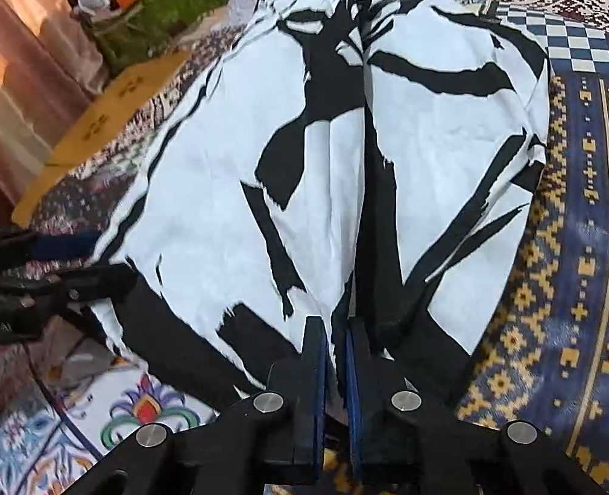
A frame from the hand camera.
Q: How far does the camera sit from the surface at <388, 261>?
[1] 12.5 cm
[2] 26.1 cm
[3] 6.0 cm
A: [1] 12.5 cm
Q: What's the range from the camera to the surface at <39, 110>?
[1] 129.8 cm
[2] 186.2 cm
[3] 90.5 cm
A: [1] 129.8 cm
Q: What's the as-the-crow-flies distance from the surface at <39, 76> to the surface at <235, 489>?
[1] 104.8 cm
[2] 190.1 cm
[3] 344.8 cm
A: [2] 190.1 cm
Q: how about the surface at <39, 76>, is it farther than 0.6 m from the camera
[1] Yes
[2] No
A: [1] Yes
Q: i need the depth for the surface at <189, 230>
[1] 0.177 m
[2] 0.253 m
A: [1] 0.177 m
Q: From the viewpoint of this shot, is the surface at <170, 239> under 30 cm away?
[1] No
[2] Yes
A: [2] Yes
